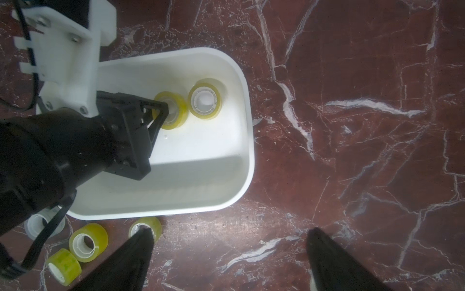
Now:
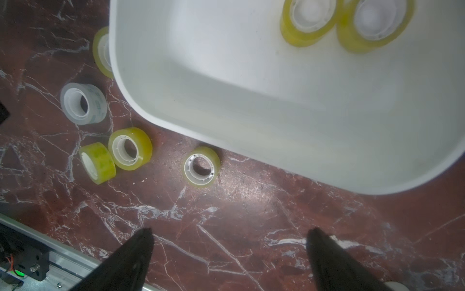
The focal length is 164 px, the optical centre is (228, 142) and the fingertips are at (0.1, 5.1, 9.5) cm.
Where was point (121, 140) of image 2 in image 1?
[79, 238]
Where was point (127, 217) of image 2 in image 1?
out of view
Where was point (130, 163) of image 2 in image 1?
[90, 254]
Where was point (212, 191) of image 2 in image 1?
[163, 247]
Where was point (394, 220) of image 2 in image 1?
[290, 209]
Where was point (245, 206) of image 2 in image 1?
[191, 248]
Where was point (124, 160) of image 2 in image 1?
[85, 254]
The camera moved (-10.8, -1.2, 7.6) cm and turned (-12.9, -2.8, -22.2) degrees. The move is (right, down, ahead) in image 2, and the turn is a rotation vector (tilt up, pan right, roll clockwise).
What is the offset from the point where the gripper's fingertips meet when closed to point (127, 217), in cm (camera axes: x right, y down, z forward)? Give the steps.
Match in image 1: out of view, so can't triangulate
Depth by eye ≈ 24.4 cm
Right of the camera ≈ -15.0 cm
Down from the camera ≈ 10.4 cm
Offset = (right, down, depth) − fingertips = (-15.0, 10.4, 24.4) − (0.1, 5.1, 9.5) = (-15.1, 5.3, 14.9) cm
Would the fingertips close on that exact spot? no
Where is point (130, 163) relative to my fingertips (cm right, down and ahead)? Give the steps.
Match in image 1: (90, 254)
Lens distortion: small
With the camera's turn undone = (90, 254) rotated by (12.9, 2.8, 22.2) degrees = (92, 155)
Disparity in x = 92 − 130 = -38 px
Pixels from centre = 92 − 228 = -136 px
Depth = (focal length × move right − pixels from centre × move ahead) / disparity = (164 × (-10.8) − (-136) × 7.6) / (-38) = (-1771.2 − (-1033.6)) / (-38) = -737.6 / (-38) = 19.4 cm
Right of the camera ≈ -11.6 cm
Down from the camera ≈ 2.3 cm
Offset = (right, down, depth) − fingertips = (-11.6, 2.3, 19.4) − (0.1, 5.1, 9.5) = (-11.7, -2.8, 9.9) cm
Would the fingertips close on that exact spot? no
